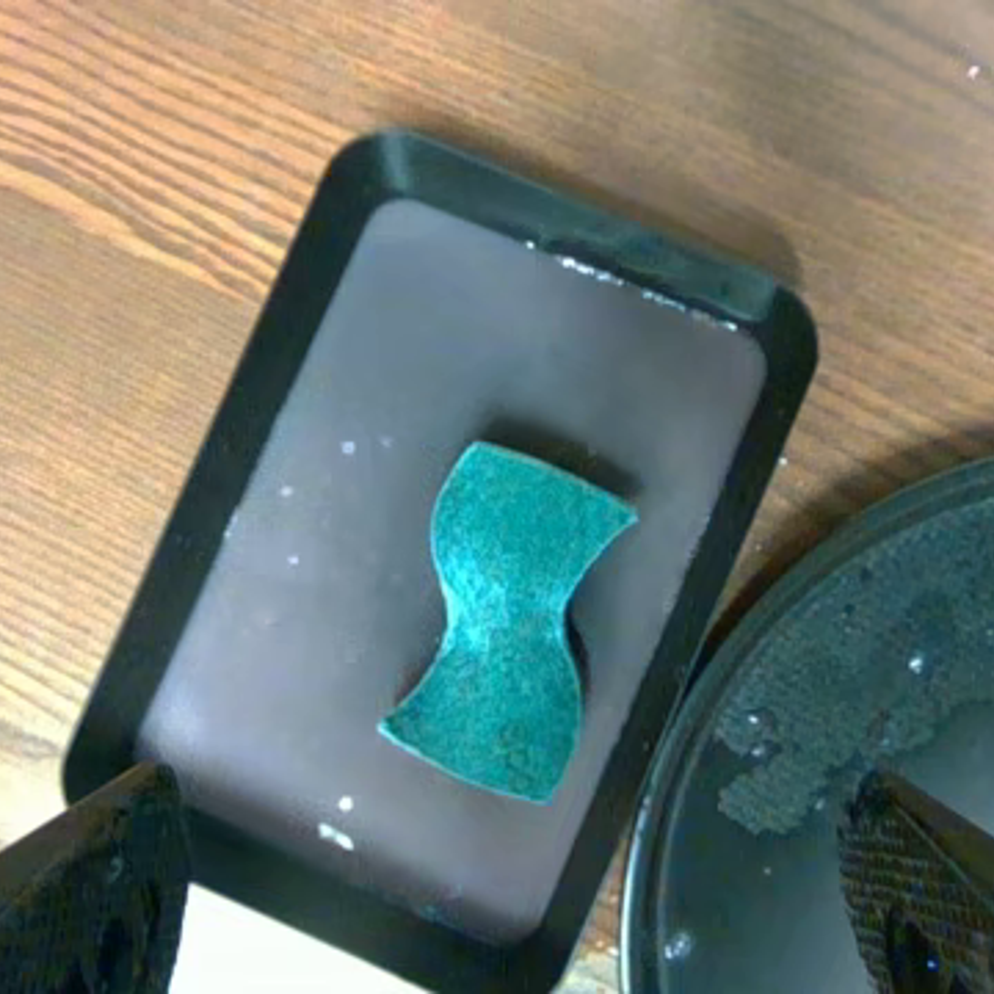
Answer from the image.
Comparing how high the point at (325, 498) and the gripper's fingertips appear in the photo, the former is higher.
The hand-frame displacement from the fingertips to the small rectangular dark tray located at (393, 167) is 0.047 metres to the left, 0.035 metres up and 0.298 metres forward.
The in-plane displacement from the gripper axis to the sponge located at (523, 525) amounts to 0.003 metres to the right and 0.078 metres down.
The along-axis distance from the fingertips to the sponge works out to 0.213 metres.
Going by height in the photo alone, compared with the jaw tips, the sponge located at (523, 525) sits higher.
